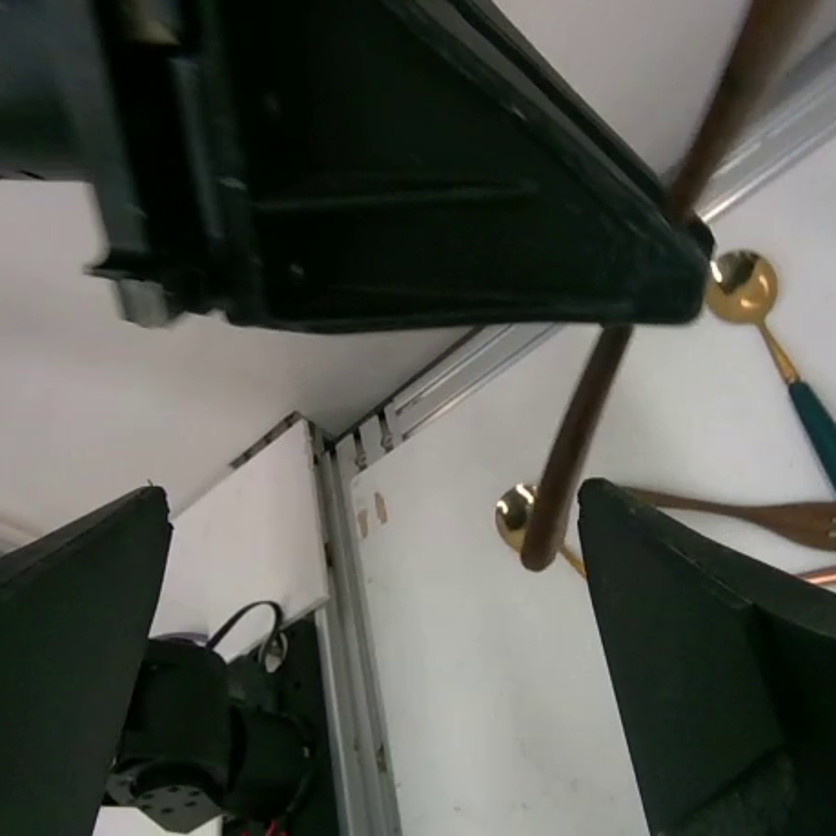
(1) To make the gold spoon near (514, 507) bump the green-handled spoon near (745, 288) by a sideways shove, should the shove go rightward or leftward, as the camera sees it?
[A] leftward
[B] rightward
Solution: [B]
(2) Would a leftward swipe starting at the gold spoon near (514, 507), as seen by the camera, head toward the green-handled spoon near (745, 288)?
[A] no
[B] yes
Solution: [A]
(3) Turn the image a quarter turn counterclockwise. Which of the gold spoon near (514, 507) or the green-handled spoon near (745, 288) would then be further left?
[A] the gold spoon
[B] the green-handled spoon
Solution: [B]
